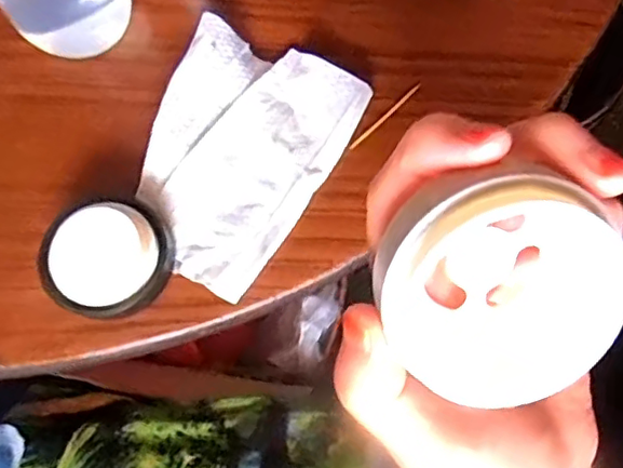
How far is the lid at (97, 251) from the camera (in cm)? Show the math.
Opposite edges: (38, 258), (172, 258)
Real size ≈ 6.9 cm
Apparent size = 172 − 38 = 134 px
Focal length ≈ 630 px
Depth = focal length × real size / apparent size = 630 × 6.9 / 134 = 32.4 cm
